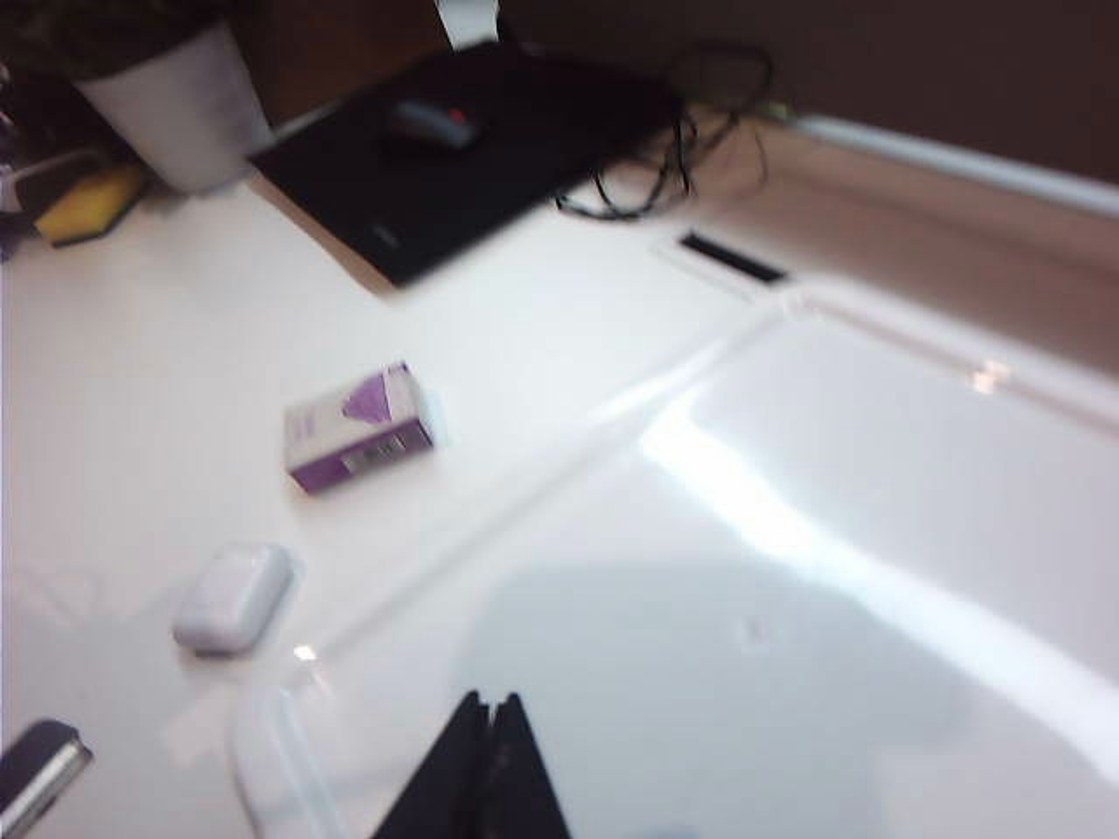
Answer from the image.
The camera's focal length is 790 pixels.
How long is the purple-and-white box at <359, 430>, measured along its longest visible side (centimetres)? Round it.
around 8 cm
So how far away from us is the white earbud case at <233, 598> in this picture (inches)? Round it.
The white earbud case at <233, 598> sits about 15 in away.
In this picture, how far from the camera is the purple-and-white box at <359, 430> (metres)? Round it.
Roughly 0.42 m from the viewpoint.
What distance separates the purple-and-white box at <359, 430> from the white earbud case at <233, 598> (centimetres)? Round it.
My estimate is 10 cm.
